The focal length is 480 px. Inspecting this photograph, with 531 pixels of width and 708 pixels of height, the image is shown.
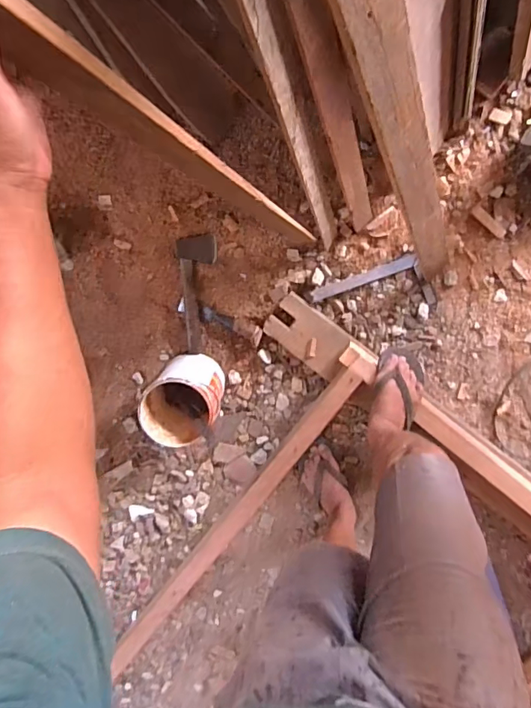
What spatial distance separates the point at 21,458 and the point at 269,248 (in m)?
0.975

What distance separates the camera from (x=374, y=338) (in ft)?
4.161

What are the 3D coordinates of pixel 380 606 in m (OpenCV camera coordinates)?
(0.147, 0.307, 0.631)

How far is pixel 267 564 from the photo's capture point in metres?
1.432

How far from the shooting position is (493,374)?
1232mm

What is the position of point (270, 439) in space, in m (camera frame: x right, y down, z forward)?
(0.019, 0.225, 1.367)

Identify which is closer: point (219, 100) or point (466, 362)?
point (219, 100)

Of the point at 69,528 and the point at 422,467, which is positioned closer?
the point at 69,528

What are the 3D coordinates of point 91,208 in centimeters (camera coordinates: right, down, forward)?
(-44.4, -38.2, 123.0)

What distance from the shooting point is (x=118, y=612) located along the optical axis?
1.571 m

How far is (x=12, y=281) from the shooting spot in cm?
37.8

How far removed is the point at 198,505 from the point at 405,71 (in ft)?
3.995

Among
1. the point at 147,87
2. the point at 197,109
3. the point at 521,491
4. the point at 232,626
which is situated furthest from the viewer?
the point at 232,626

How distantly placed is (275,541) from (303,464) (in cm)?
23.6

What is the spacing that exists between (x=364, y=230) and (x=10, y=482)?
3.315ft

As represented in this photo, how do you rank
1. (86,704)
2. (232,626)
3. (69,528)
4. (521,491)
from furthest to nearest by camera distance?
(232,626) > (521,491) > (69,528) > (86,704)

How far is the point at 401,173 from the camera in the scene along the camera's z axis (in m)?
0.712

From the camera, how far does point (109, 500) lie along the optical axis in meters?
1.464

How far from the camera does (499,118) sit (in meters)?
1.084

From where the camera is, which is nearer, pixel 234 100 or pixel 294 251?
pixel 234 100

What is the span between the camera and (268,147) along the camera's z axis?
116.4 centimetres

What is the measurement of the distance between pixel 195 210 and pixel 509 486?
1.054 meters

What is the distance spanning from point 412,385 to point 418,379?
0.100 feet
